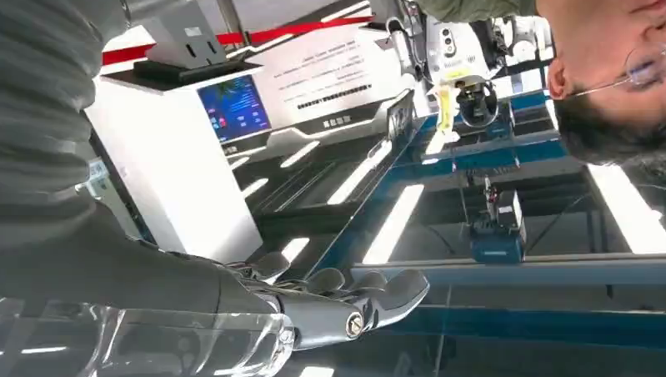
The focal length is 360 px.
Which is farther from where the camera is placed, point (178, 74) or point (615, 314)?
point (615, 314)

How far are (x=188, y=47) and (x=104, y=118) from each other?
225.3cm

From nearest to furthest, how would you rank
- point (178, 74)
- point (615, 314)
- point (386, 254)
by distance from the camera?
point (178, 74), point (615, 314), point (386, 254)

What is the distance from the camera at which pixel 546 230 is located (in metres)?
2.626

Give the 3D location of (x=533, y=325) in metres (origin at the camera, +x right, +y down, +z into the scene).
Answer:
(1.037, 0.712, 1.846)

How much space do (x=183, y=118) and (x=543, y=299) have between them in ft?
10.383

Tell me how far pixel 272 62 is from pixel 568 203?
16.371 feet

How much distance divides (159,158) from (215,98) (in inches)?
135.67

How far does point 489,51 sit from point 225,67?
44.59 inches

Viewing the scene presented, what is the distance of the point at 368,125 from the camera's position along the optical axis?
5755mm

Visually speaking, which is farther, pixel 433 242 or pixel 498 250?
pixel 433 242

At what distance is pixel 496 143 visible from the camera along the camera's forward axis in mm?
3726

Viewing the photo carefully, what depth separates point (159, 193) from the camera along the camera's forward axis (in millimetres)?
3088

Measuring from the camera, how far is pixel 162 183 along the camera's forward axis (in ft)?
10.233

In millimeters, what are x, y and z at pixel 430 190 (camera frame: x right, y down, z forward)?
(974, 22, 3601)

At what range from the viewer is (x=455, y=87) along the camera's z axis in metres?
1.766

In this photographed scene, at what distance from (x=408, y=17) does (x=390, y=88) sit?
4.074 m

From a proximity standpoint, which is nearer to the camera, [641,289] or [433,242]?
[641,289]

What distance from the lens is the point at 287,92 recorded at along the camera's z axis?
20.657ft

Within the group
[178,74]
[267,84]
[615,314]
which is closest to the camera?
[178,74]

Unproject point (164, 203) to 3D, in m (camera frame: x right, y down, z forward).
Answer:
(-1.457, 0.134, 3.110)

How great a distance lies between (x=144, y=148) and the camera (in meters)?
3.039

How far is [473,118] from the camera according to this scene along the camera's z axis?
1.847 m
